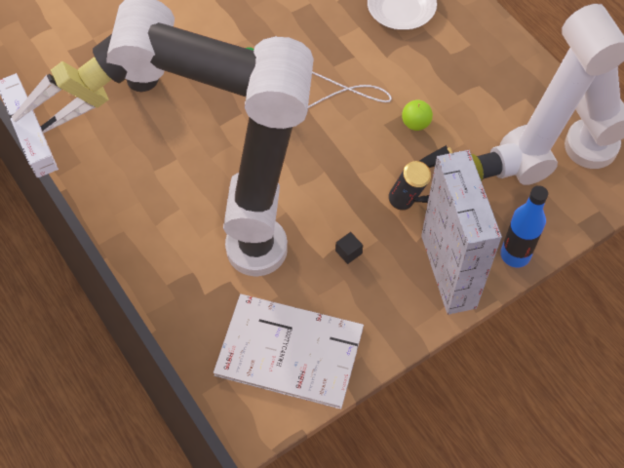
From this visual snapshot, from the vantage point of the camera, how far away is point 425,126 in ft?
6.542

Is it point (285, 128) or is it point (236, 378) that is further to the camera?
point (236, 378)

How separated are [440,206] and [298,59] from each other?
1.464 feet

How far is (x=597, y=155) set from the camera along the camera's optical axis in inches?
76.76

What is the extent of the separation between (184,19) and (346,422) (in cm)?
113.9

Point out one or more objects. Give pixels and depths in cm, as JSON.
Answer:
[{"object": "block", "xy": [349, 248], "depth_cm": 184.8}, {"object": "book", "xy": [290, 351], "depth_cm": 177.0}]

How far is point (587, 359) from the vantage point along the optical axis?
2.667 metres

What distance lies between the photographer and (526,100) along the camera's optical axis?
205.9 centimetres

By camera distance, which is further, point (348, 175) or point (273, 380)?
point (348, 175)

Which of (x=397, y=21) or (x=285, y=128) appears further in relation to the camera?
(x=397, y=21)

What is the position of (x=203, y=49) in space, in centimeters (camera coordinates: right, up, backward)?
(-16.2, 27.6, -143.4)

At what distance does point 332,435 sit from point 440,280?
893 millimetres

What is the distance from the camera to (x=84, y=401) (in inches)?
103.06

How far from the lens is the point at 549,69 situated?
2.099 metres

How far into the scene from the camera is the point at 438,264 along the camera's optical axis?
5.936ft

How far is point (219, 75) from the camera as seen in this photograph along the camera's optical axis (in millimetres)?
1423

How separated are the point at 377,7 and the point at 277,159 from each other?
30.32 inches

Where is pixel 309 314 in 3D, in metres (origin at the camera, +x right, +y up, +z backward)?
(-0.005, -0.151, -1.806)
